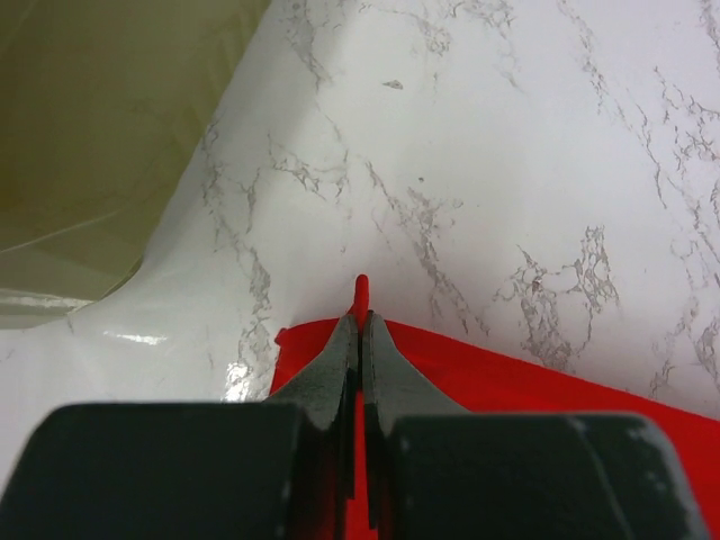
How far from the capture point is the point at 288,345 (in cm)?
23.1

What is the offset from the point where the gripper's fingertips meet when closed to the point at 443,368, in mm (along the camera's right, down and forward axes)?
(42, 32, 79)

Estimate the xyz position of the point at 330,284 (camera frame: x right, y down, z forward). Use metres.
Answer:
(-0.020, 0.007, 0.241)

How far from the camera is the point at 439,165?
260mm

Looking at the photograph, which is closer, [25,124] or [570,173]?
[25,124]

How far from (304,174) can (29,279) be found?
0.142 m

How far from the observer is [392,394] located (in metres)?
0.083

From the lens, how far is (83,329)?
22.3cm

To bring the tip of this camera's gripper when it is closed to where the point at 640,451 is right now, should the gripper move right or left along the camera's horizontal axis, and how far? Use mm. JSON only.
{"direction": "right", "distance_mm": 22}

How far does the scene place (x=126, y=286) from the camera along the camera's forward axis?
0.754ft

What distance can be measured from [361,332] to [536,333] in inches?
6.11

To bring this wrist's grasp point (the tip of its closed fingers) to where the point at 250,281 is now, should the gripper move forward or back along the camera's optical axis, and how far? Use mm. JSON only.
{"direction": "forward", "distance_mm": 87}

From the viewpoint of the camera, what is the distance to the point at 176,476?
0.031 metres

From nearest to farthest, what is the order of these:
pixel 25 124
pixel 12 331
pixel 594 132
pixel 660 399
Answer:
pixel 25 124
pixel 12 331
pixel 660 399
pixel 594 132

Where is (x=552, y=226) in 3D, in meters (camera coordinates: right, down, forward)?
(0.111, -0.027, 0.261)

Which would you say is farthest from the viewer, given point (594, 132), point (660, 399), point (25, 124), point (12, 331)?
point (594, 132)

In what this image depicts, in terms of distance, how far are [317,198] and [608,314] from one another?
18.1 centimetres

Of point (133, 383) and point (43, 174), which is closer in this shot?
point (43, 174)

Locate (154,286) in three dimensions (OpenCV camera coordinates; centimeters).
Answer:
(-11.1, 0.8, 23.1)

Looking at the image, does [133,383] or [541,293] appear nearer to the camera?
[133,383]

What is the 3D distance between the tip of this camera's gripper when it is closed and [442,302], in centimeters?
10.6

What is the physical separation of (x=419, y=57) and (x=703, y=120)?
192 mm

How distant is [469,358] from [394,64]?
0.592 ft

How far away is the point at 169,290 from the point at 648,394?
272mm

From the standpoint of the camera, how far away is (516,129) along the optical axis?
27.0 centimetres

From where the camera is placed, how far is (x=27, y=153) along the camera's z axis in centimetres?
11.5

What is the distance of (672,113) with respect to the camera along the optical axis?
0.285 meters
